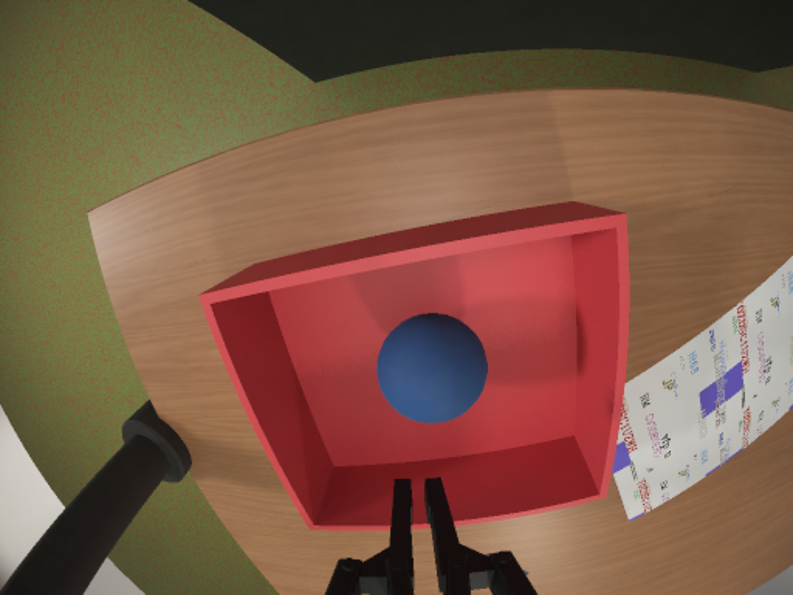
1. how far to the ball from gripper tips in each direction
a) right by 1.0 centimetres, then up by 3.7 centimetres, then forward by 5.0 centimetres b) right by 1.0 centimetres, then down by 3.7 centimetres, then forward by 5.0 centimetres
a
2. The spot at (759, 391) right of the gripper?
a) No b) Yes
b
3. The bin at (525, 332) is on the left or the right of the end effector?
a) right b) left
a
4. Tell me which is closer to the gripper: the spot at (539, 306) or the sheet of paper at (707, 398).
a) the sheet of paper b) the spot at (539, 306)
b
5. How far away from the fingertips is the spot at (230, 422)?
a) 11.1 centimetres b) 22.9 centimetres
b
6. Suppose you drive the end effector forward by 14 centimetres. Would you still come up short of the bin?
a) Yes b) No
b
